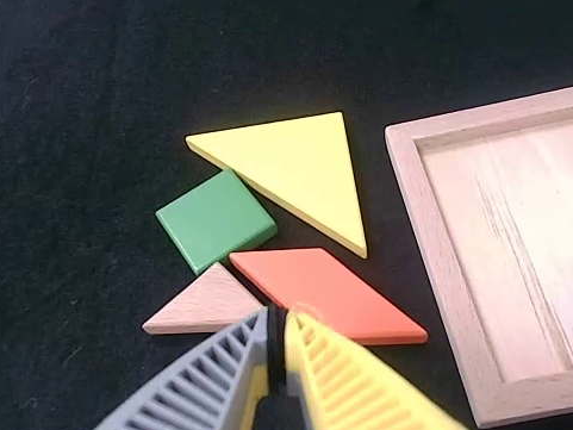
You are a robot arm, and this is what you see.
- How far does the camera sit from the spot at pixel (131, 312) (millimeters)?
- Approximately 194mm.
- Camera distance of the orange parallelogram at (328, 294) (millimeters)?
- Around 181mm.
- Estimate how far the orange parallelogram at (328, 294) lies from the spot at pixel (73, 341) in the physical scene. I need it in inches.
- It comes to 3.6in.
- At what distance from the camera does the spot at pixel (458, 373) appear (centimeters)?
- Approximately 16.2cm.
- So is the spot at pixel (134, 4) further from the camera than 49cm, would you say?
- No
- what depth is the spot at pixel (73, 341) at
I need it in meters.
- Approximately 0.192m.
